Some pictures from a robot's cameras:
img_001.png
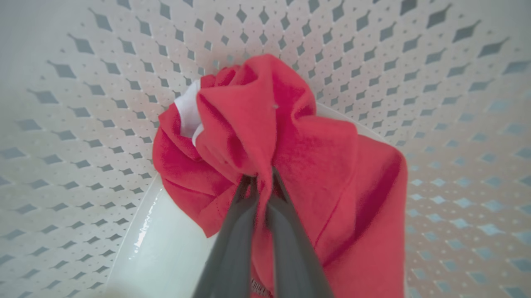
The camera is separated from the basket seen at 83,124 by 109 mm.
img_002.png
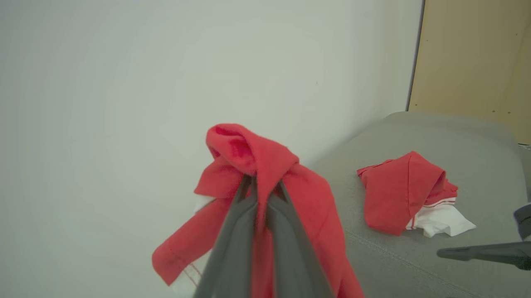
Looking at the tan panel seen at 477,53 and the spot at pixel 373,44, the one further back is the tan panel seen at 477,53.
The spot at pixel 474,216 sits 390 mm from the camera.
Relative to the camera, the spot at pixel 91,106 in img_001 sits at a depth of 108 mm.
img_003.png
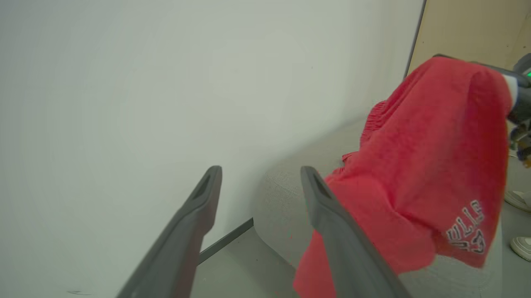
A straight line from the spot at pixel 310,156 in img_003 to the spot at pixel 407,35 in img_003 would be 1276 mm long.
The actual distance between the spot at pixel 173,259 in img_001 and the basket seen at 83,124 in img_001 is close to 138 mm.
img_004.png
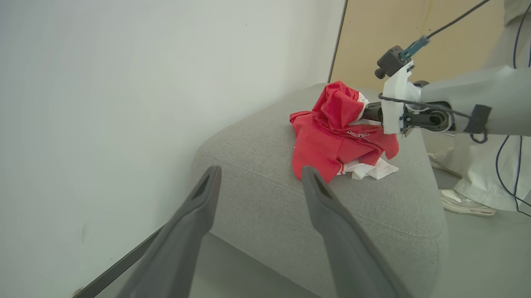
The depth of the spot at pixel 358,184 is 359 mm.
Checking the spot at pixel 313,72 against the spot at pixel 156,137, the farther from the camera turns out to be the spot at pixel 313,72.
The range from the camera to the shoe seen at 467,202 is 779 mm.
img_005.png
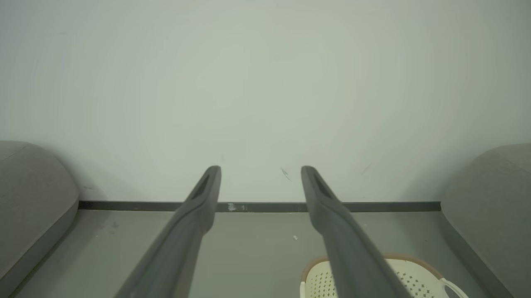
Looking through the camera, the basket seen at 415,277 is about 421 mm away.
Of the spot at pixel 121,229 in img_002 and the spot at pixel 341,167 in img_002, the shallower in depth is the spot at pixel 121,229 in img_002.
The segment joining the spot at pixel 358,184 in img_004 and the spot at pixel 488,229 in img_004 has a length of 853 mm.
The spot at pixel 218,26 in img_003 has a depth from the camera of 438 mm.
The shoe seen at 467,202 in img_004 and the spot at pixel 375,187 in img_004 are 774 mm apart.
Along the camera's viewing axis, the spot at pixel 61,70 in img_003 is 294 mm out.
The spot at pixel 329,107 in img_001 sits 143 mm from the camera.
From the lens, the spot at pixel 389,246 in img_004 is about 303 mm away.
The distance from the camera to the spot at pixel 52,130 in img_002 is 300 mm.
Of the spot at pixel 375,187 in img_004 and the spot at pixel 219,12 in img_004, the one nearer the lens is the spot at pixel 375,187 in img_004.
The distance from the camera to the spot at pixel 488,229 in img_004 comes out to 740 mm.
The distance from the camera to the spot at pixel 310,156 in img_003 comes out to 631 mm.
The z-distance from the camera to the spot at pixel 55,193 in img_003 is 343 mm.
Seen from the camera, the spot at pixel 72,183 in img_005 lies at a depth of 715 mm.
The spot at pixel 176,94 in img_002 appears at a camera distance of 415 mm.
